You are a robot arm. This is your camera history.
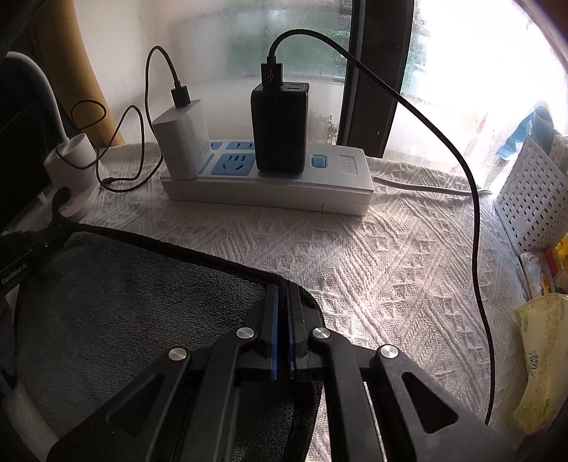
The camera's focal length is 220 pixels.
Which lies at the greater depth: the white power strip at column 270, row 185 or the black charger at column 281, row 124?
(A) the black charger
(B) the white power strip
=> (B)
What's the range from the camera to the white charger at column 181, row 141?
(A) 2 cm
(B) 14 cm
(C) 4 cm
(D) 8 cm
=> (B)
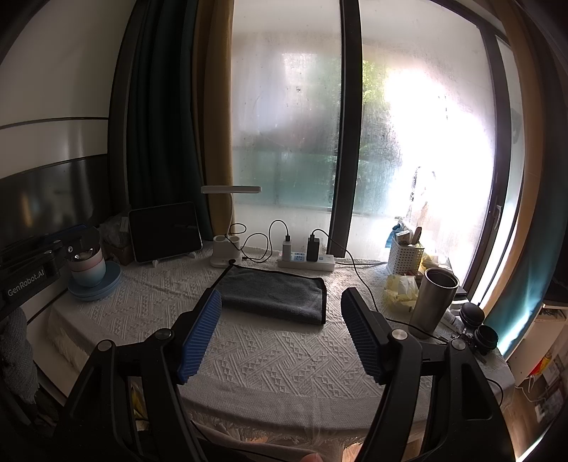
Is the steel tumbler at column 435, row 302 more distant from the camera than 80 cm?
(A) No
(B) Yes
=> (A)
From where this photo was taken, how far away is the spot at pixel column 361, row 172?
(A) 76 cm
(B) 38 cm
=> (A)
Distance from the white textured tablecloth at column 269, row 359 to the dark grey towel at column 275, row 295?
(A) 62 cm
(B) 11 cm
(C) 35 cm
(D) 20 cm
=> (D)
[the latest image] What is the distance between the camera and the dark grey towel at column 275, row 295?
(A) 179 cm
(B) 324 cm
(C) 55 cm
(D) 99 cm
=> (C)
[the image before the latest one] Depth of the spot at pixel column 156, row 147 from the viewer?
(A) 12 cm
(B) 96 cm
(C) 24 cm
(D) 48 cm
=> (C)
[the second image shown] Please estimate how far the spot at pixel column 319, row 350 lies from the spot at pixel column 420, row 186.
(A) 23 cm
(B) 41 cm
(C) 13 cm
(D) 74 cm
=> (D)
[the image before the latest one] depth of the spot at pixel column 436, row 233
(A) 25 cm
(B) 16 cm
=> (B)
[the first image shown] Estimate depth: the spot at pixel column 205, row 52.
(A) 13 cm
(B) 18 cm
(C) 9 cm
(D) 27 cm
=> (D)
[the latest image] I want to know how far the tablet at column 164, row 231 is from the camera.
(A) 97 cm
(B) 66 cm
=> (B)
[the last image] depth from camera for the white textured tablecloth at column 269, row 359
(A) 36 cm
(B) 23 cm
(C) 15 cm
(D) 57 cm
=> (A)
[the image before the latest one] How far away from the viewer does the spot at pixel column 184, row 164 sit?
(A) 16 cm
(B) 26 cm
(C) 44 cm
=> (A)
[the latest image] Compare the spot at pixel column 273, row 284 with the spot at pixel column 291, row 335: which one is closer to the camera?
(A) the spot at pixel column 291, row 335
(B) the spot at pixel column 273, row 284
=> (A)
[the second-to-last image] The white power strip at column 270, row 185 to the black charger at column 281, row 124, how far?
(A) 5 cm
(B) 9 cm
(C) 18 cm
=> (A)
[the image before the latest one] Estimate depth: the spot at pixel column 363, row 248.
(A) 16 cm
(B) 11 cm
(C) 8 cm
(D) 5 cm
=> (A)
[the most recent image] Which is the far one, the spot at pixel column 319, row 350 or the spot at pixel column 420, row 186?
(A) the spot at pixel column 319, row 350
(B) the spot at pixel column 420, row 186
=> (B)
